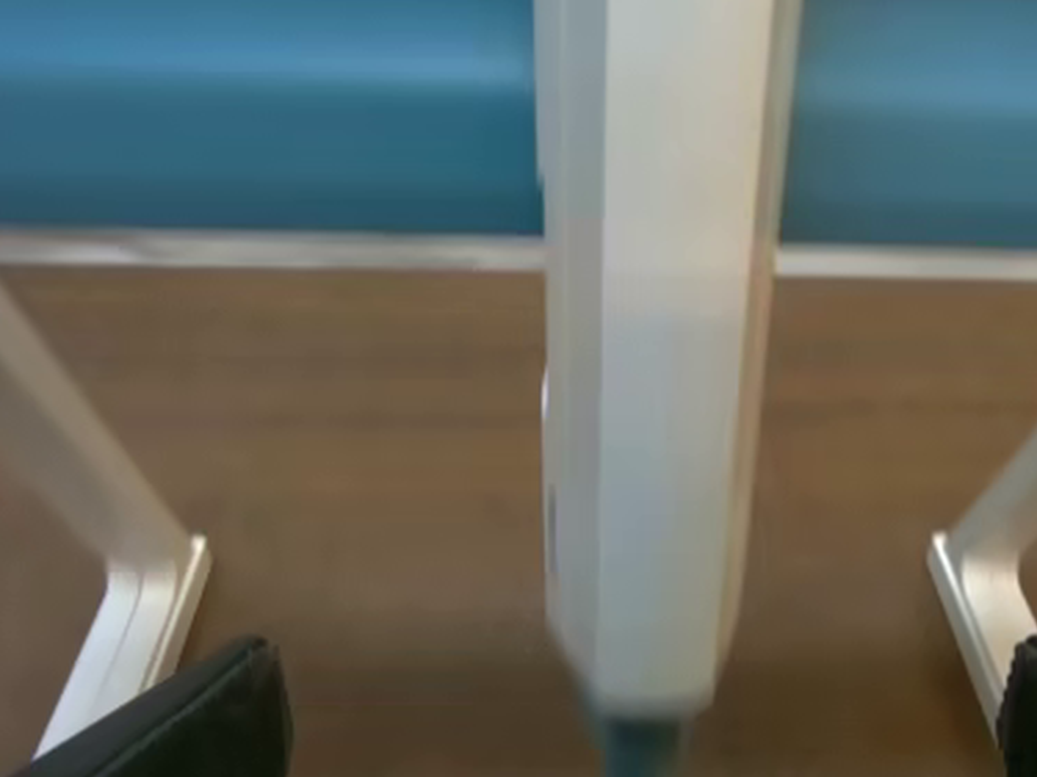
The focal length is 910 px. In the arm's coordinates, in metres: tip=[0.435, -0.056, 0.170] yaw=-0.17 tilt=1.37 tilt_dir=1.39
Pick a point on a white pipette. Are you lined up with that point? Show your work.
White pipette: pixel (645, 335)
Spot straight below the gripper: below the image
Offset right in the image ≈ -0.002 m
Offset up in the image ≈ 0.025 m
Image right, in the arm's axes = (cos(yaw), sin(yaw)) = (cos(-0.17), sin(-0.17)) = (0.986, -0.169)
Image up, in the arm's axes = (-sin(yaw), cos(yaw)) = (0.169, 0.986)
Move = offset right * image right + offset up * image up = -0.002 * (0.986, -0.169) + 0.025 * (0.169, 0.986) = (0.002, 0.025) m
Target = tip + move = (0.435, -0.056) + (0.002, 0.025) = (0.437, -0.031) m
Distance to move = sqrt(0.002^2 + 0.025^2) = 0.025 m
Lined up (within 0.02 m)? 0.025 >= 0.02, so no
